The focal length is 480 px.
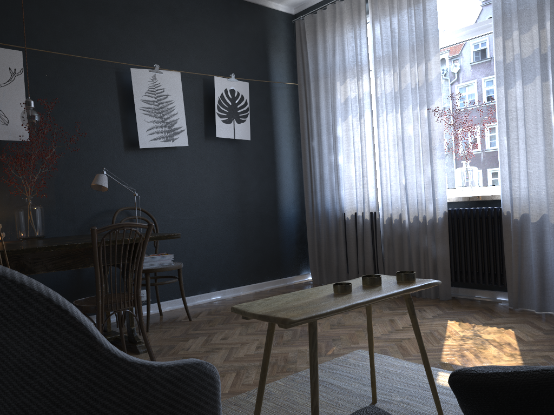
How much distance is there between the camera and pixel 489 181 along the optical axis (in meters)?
3.98

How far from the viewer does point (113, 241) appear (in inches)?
103

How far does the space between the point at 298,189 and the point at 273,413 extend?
3.50 m

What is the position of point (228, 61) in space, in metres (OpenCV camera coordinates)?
(-0.47, -1.50, 4.70)

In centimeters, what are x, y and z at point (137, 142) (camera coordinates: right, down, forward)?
(-118, -62, 406)

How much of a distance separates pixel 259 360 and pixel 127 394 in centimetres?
192

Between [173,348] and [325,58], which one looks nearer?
[173,348]

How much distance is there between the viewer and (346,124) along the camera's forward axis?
15.1ft

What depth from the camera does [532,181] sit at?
3.32 meters

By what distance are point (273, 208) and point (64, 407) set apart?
426 cm

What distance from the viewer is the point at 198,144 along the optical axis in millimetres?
4452

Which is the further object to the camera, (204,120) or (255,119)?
(255,119)

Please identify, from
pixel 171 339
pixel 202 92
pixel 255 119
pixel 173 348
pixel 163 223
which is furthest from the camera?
pixel 255 119

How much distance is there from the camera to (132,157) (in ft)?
13.2

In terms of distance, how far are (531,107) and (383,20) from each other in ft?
5.02

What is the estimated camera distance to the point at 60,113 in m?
3.66

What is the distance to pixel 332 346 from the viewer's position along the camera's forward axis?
9.37ft

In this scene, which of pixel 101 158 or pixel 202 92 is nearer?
pixel 101 158

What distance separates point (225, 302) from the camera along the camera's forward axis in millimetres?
4381

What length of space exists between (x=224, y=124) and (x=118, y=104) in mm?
993

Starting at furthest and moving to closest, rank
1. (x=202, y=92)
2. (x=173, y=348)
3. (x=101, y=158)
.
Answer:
1. (x=202, y=92)
2. (x=101, y=158)
3. (x=173, y=348)

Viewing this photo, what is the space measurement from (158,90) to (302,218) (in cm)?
208

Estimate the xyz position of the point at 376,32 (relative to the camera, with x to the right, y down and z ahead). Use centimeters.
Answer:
(88, -161, 424)
